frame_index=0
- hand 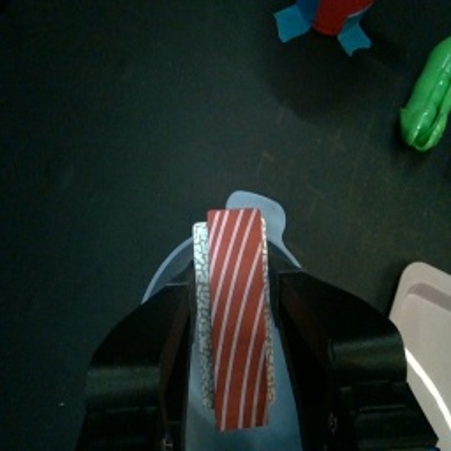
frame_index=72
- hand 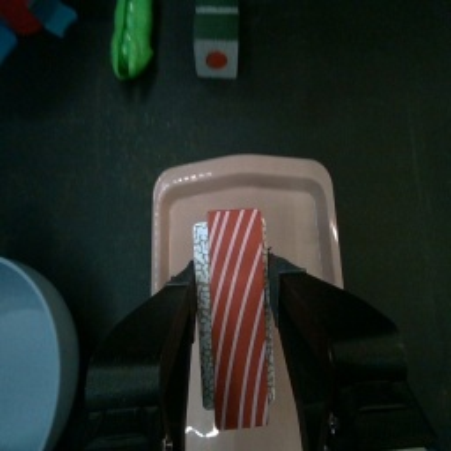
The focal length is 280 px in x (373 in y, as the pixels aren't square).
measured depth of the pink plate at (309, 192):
236 mm
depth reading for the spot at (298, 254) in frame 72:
230 mm
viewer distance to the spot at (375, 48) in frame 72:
255 mm
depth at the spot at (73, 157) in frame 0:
225 mm
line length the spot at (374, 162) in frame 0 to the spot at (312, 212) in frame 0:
63 mm
